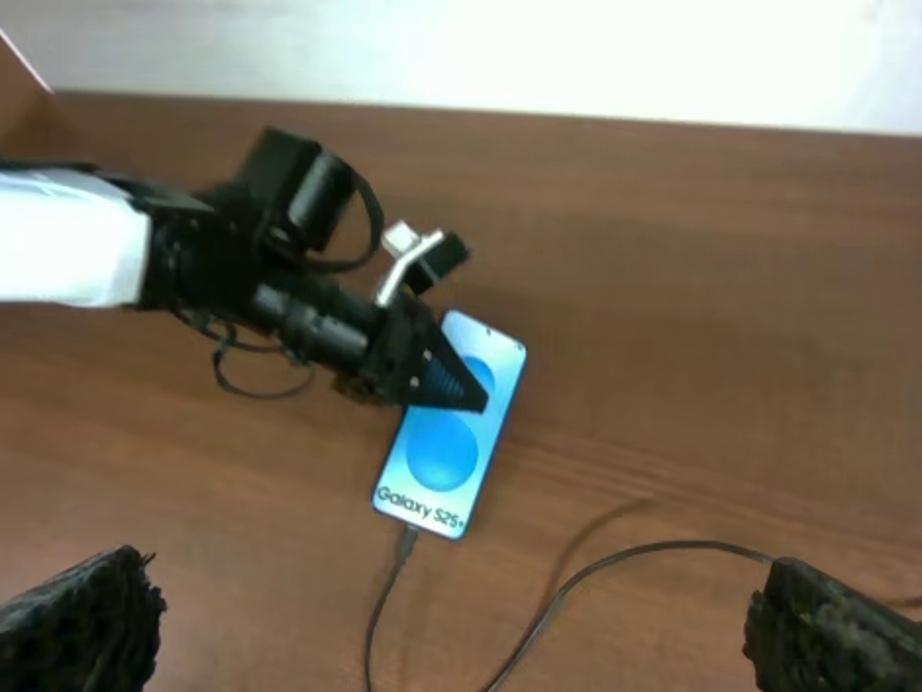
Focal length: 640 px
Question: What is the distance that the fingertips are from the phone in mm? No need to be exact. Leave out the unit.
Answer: 370

